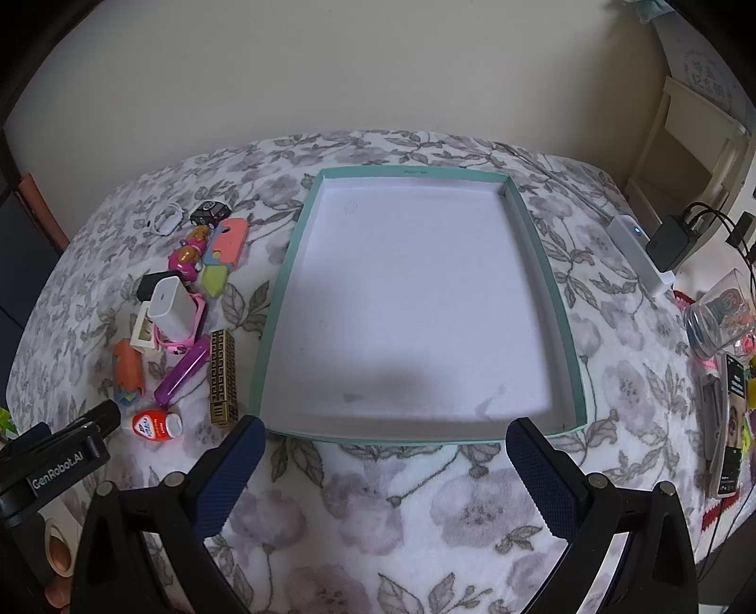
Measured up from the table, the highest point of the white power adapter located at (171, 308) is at 0.06m.
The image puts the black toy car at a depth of 0.30m.
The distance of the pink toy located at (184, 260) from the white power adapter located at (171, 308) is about 0.09m.
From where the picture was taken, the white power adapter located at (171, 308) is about 0.19m away.
